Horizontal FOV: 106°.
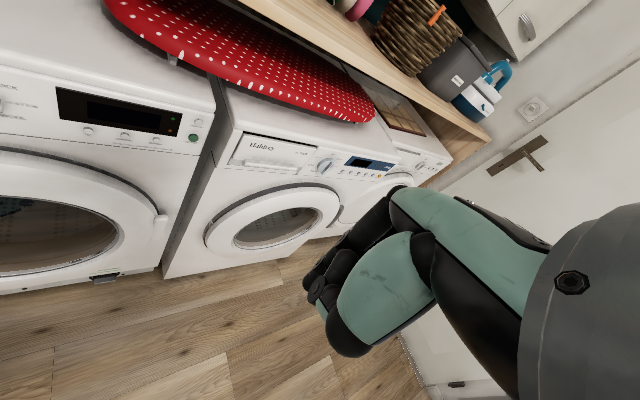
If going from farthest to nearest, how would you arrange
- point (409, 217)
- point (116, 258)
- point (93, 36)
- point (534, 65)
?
point (534, 65) → point (116, 258) → point (93, 36) → point (409, 217)

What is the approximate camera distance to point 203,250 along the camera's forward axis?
87.2cm

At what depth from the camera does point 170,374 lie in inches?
32.88

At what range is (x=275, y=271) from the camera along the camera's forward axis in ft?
4.200

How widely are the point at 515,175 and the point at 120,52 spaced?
1.406 meters

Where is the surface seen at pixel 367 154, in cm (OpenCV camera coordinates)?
(14.2, -13.6, 72.6)

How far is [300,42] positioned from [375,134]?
1.523ft

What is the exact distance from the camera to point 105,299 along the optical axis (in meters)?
0.846

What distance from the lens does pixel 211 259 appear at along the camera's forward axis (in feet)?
3.194

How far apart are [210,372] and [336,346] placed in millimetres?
1083

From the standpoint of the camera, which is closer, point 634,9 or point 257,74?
point 257,74

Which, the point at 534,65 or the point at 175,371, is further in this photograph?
the point at 534,65

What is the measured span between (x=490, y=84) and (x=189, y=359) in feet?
5.152

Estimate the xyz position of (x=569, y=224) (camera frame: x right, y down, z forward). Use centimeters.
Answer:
(100.1, 9.8, 97.5)

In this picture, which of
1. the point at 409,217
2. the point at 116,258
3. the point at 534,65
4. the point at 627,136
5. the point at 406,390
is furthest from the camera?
the point at 406,390

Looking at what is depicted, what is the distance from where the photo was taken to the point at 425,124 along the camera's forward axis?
136.7cm

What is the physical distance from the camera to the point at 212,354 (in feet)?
3.051

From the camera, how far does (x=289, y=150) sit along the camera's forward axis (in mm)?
565

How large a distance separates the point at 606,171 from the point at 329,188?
1.043 m

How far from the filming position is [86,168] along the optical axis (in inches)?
17.22

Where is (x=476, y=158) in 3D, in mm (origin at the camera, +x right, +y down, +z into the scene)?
(796, -211, 1236)

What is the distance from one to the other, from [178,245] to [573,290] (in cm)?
90.0

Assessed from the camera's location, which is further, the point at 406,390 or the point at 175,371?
the point at 406,390
